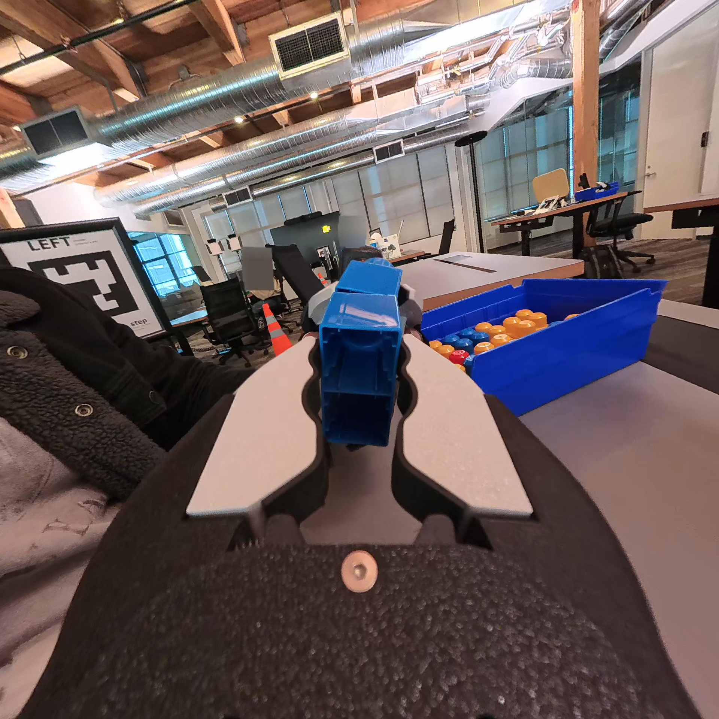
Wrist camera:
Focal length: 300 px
Query: So how far away from us is the spot at pixel (x=273, y=385) in this picture? No need to be exact.
Result: 0.1 metres
Query: So how far away from us is the spot at pixel (x=665, y=112) in this picture? No need to be exact.
Result: 3.9 metres
Query: So how far away from us is the spot at pixel (x=596, y=154) in this picture? No need to be exact.
Result: 3.6 metres
Query: So how far away from us is the spot at pixel (x=26, y=169) in this picture? No need to be exact.
Result: 3.4 metres
Query: So how far away from us is the spot at pixel (x=566, y=81) in this picture? No need to be exact.
Result: 4.3 metres
Query: farther from camera: the spot at pixel (x=311, y=424) or the longer blue plastic block near (x=358, y=381)?
Result: the longer blue plastic block near (x=358, y=381)
Query: What is the true 3D distance from the spot at pixel (x=415, y=526) to the longer blue plastic block near (x=358, y=381)? No need to be exact.
Result: 0.2 metres
